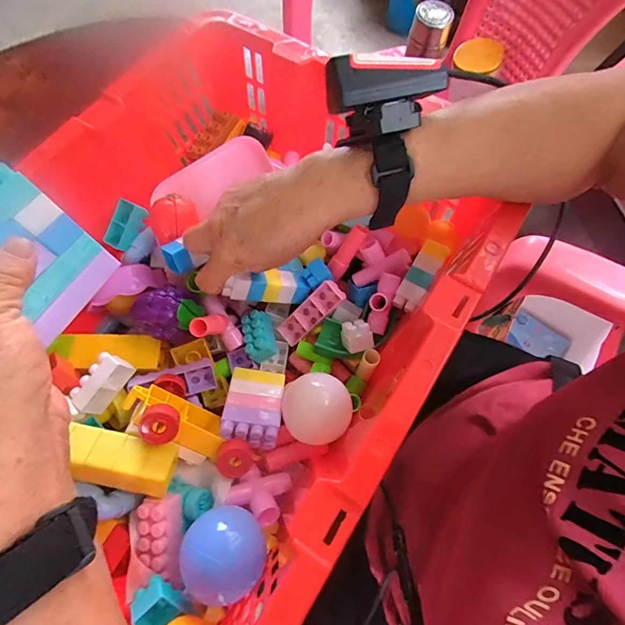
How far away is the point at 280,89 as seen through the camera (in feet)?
1.303

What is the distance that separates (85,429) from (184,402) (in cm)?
7.2

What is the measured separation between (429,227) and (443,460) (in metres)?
0.219

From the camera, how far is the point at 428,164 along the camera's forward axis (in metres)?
0.259

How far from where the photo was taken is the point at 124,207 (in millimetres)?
386

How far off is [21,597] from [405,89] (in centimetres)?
30.5

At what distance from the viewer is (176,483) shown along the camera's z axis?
31.4cm

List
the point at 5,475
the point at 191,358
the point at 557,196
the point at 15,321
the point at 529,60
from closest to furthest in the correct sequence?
1. the point at 5,475
2. the point at 15,321
3. the point at 557,196
4. the point at 191,358
5. the point at 529,60

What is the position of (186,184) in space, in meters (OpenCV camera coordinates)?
(-0.121, -0.122, 0.381)

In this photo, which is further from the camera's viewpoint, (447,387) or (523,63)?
(523,63)

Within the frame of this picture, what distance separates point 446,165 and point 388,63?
72 millimetres

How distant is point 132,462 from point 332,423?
0.151 metres

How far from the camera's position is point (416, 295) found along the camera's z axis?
1.169ft

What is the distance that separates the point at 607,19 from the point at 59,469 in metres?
0.826

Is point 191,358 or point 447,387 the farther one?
point 447,387

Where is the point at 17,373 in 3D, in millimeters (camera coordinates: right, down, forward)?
(-132, 27, 177)

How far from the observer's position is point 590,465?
0.232 metres

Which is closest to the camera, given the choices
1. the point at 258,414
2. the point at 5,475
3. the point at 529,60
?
the point at 5,475

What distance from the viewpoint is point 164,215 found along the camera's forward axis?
14.03 inches

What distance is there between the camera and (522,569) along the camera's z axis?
23.8 centimetres

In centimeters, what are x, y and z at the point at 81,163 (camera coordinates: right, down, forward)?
(-19.8, -12.8, 34.1)

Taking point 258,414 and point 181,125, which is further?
point 181,125

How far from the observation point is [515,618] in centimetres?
20.7
